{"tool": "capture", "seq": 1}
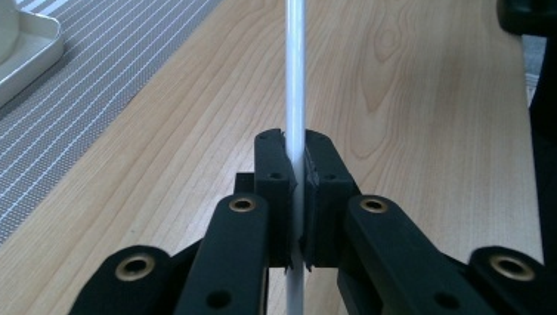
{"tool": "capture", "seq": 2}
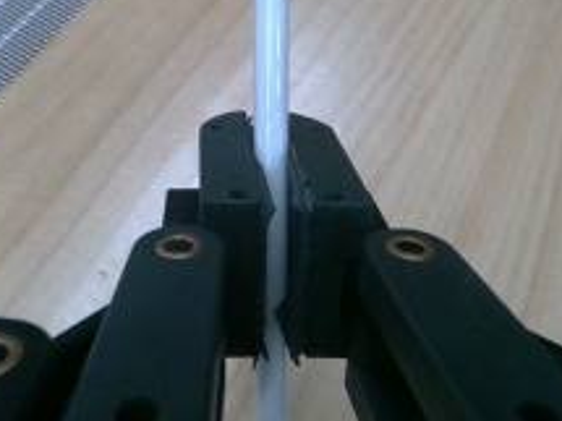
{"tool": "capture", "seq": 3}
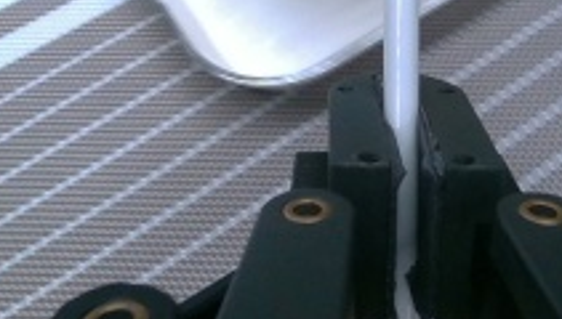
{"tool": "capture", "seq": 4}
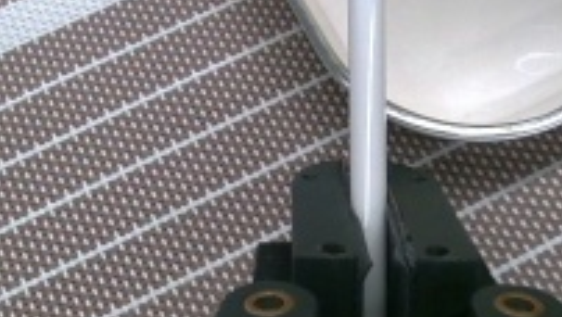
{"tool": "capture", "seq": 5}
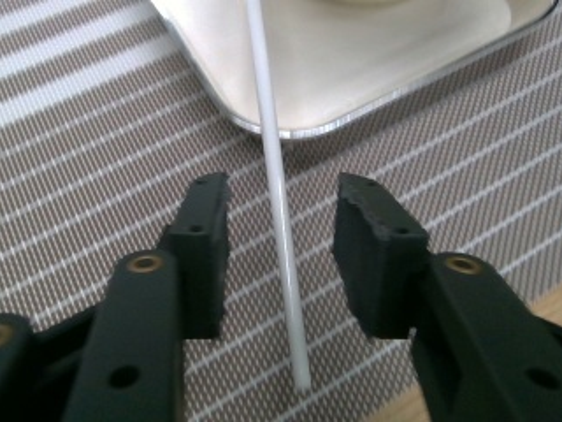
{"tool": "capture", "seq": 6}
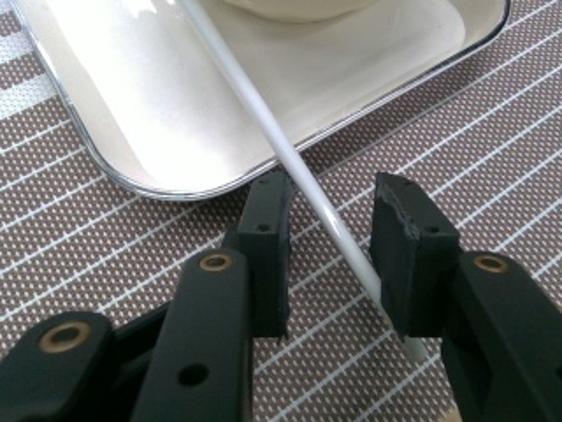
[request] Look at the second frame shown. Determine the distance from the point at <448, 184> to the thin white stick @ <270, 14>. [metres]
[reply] Roughly 0.094 metres.
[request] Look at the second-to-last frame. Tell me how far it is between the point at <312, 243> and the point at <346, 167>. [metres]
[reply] Roughly 0.032 metres.
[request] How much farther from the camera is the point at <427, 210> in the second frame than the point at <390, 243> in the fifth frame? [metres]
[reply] 0.085 metres.
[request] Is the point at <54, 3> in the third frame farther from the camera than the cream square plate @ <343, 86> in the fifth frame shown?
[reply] Yes.
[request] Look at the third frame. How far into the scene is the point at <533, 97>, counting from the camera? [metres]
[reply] Roughly 0.166 metres.
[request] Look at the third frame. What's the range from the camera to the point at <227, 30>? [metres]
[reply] Roughly 0.188 metres.
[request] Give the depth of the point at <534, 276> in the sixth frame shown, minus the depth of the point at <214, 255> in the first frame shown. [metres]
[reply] 0.051 metres.
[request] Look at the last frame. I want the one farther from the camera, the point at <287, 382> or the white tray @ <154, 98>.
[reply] The white tray @ <154, 98>.
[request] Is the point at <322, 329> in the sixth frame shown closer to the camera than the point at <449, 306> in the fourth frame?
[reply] No.
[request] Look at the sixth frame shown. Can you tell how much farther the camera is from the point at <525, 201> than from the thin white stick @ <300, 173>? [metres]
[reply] Roughly 0.028 metres.
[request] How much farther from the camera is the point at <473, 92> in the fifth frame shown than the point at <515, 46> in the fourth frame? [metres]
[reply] 0.036 metres.
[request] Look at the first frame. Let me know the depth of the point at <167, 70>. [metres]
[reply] Roughly 0.255 metres.
